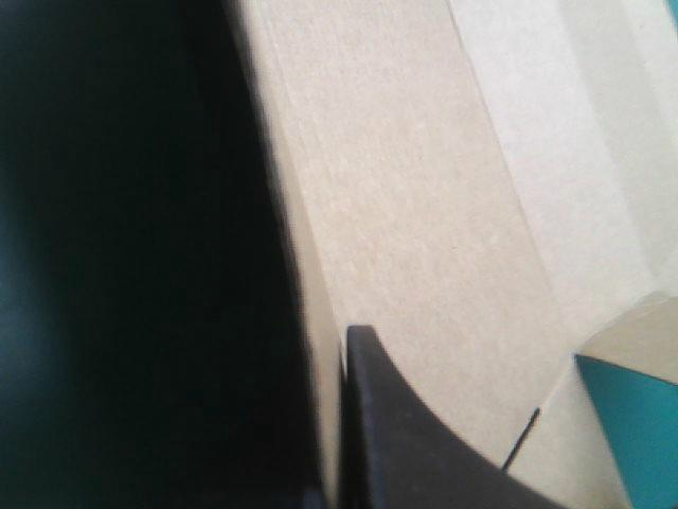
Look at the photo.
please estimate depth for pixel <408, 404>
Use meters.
0.08 m

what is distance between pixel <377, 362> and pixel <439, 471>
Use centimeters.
3 cm

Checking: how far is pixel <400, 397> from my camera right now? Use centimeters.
9 cm

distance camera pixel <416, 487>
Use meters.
0.06 m

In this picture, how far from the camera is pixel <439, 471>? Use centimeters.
7 cm

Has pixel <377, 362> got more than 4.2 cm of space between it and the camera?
yep

